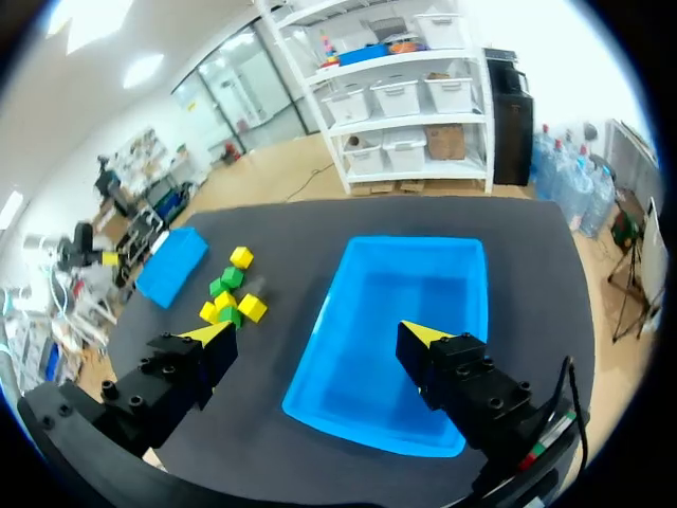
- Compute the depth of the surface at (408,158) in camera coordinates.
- Around 53.7 in.
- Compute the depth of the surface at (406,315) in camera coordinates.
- Around 10.4 in.
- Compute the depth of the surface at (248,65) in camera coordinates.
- Around 101.1 in.
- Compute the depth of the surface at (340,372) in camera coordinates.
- Around 9.7 in.
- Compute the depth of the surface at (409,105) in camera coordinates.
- Around 42.9 in.
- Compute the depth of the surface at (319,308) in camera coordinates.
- Around 12.9 in.
